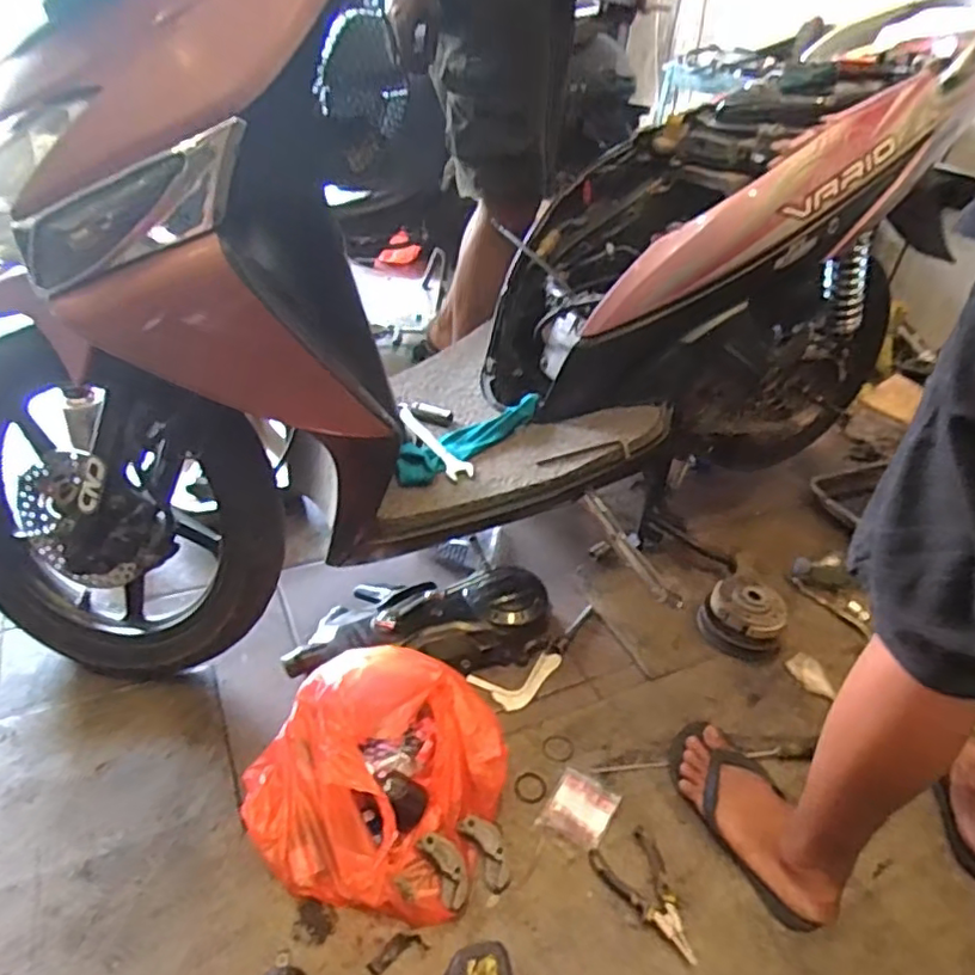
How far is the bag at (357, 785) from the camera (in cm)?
86.1
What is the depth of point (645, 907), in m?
0.806
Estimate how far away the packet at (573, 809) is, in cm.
88.3
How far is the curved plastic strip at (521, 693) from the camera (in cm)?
106.1
